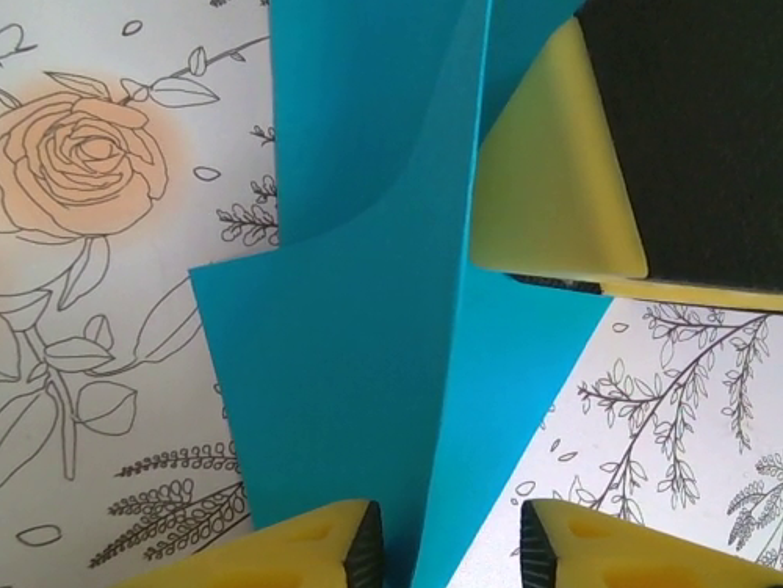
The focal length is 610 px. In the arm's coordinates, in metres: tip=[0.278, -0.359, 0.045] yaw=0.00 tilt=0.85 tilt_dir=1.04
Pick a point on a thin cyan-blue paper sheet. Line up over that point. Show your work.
Thin cyan-blue paper sheet: pixel (392, 372)
Spot straight below the gripper: (432, 522)
Error right in the picture ≈ -0.009 m
Error up in the picture ≈ 0.024 m
Picture right, in the arm's axes = (cos(yaw), sin(yaw)) = (cos(0.00), sin(0.00)) = (1.000, 0.000)
Picture up, in the arm's axes = (-sin(yaw), cos(yaw)) = (0.000, 1.000)
Move = error right · picture right + error up · picture up = -0.009 · (1.000, 0.000) + 0.024 · (0.000, 1.000) = (-0.009, 0.024) m
New position = tip + move = (0.278, -0.359) + (-0.009, 0.024) = (0.269, -0.335) m
Length of the move = √((-0.009)² + 0.024²) = 0.026 m
Lined up before moving (within 0.02 m)? 0.026 ≥ 0.02, so no
